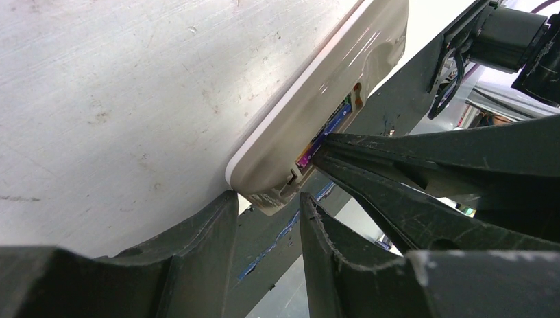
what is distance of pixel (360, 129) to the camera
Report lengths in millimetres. Roughly 245mm
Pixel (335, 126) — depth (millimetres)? Roughly 152mm
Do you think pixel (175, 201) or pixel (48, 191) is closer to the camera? Pixel (48, 191)
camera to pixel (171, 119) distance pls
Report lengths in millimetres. Roughly 102mm
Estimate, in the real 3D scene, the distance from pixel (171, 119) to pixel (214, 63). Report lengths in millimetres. Roughly 25mm
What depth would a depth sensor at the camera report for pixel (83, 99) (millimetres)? Roughly 78mm
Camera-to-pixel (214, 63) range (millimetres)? Roughly 104mm
